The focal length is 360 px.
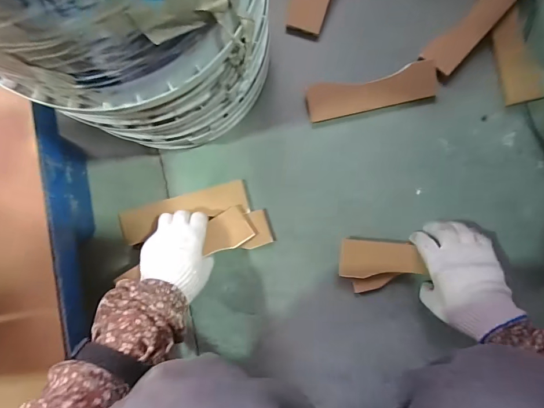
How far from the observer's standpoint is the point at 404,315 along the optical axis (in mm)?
536

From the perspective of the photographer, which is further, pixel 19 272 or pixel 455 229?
pixel 455 229

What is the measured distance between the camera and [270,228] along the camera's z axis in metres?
0.55

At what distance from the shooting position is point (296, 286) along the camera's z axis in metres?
0.55

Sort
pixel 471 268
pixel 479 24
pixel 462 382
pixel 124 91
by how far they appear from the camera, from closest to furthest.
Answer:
pixel 462 382, pixel 124 91, pixel 471 268, pixel 479 24

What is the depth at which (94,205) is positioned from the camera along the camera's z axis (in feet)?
1.84

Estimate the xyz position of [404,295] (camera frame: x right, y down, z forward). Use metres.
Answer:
(0.200, 0.138, 0.537)

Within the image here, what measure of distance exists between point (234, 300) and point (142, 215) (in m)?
0.19

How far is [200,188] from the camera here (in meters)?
0.56

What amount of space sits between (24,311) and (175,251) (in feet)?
0.59

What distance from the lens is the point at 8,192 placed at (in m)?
0.41

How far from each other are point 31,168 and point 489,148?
62.4cm

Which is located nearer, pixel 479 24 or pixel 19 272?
pixel 19 272

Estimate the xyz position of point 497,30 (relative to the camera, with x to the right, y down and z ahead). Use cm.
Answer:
(33.3, -25.6, 52.3)

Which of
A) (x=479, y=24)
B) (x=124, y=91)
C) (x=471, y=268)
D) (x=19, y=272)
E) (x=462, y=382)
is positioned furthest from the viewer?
(x=479, y=24)

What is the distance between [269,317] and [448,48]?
48.4cm

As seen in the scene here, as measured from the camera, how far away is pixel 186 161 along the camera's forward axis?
1.824 ft

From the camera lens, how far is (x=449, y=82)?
53.2 centimetres

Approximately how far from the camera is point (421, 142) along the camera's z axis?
54.7cm

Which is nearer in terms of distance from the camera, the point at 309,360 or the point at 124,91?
the point at 124,91

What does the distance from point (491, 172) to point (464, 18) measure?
0.23 metres

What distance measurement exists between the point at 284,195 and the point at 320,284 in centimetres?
14.8

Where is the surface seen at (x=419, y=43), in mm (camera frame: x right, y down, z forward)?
(222, -241, 535)
